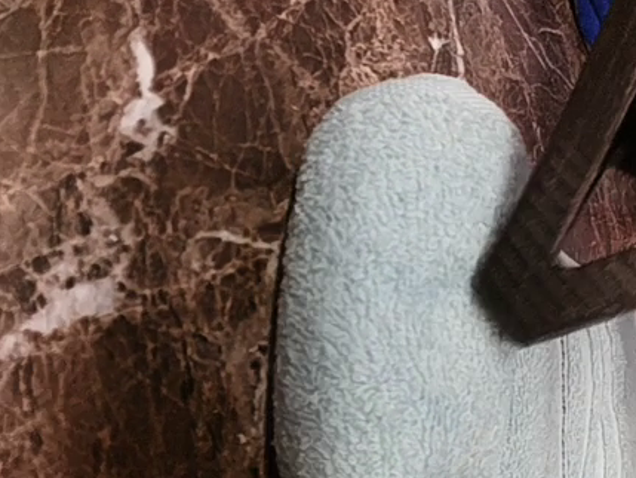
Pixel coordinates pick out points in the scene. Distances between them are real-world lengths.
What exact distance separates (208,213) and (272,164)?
0.072 feet

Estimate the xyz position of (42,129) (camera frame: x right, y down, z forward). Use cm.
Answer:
(-5.5, -2.2, 9.0)

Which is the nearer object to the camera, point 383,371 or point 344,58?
point 383,371

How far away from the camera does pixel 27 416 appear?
0.251ft

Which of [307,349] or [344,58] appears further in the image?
[344,58]

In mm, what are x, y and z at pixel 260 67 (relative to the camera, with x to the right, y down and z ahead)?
(-15, -44, 126)

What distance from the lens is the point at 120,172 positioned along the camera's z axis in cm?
9.9

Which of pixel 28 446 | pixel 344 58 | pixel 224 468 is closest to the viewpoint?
pixel 28 446

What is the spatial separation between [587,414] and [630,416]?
0.112 feet

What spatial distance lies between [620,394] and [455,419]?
12.7 centimetres

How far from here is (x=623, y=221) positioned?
0.825 feet

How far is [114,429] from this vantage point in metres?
0.085

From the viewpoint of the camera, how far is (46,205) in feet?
0.289

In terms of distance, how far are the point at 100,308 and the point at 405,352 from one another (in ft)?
0.186

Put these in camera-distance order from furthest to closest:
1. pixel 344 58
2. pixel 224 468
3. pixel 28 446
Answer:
1. pixel 344 58
2. pixel 224 468
3. pixel 28 446

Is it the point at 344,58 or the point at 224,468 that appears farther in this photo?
the point at 344,58

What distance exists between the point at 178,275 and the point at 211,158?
2.8cm

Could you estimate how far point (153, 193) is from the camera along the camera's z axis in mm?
102

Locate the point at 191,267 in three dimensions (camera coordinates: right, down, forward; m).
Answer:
(-0.026, 0.006, 0.103)

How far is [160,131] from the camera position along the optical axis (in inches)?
4.18

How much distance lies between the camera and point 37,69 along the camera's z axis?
0.302ft

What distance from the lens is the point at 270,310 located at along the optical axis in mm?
111

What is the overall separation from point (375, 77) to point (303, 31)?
2.8cm
